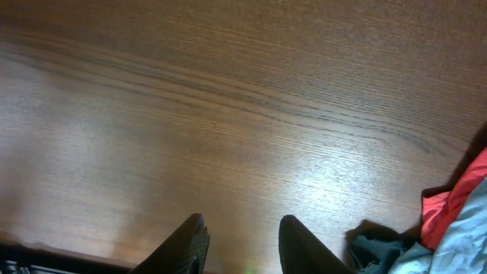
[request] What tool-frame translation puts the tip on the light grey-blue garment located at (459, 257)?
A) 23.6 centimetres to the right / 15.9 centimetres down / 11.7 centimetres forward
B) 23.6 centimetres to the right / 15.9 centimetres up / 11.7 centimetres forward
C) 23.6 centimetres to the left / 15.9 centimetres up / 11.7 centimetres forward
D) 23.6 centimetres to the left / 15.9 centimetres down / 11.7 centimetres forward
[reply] A
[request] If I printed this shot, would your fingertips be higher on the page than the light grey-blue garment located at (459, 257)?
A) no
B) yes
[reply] B
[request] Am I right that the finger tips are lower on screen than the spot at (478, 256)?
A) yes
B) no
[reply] B
